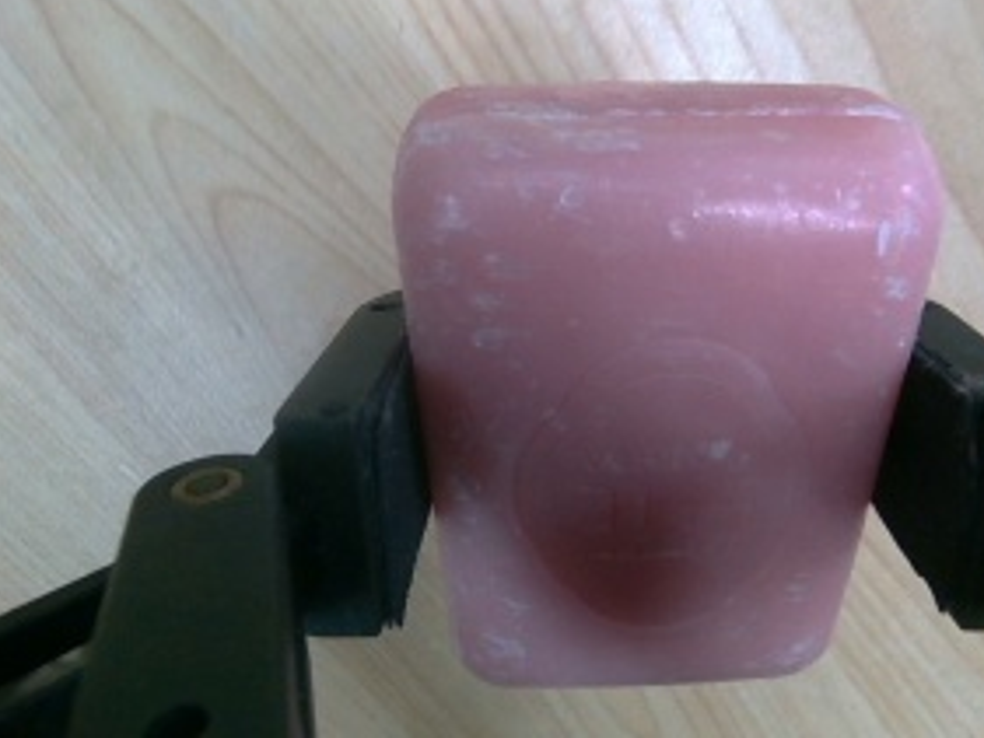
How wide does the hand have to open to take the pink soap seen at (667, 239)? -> 4.6 cm.
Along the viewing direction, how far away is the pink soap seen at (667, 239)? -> 6.3 cm.
